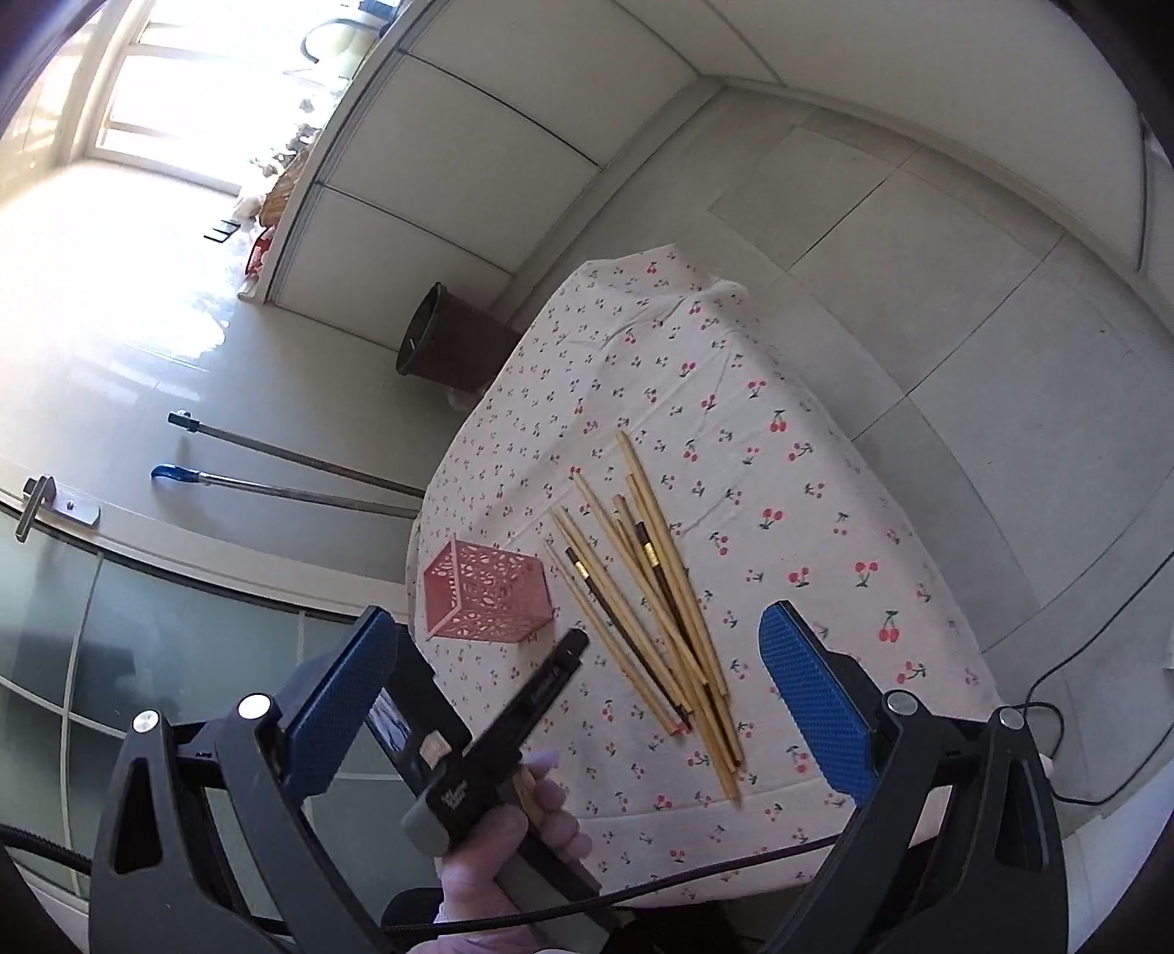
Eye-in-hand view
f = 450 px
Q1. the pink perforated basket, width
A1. Just about 5.0in.

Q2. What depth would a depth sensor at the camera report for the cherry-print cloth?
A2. Estimated at 16.4in.

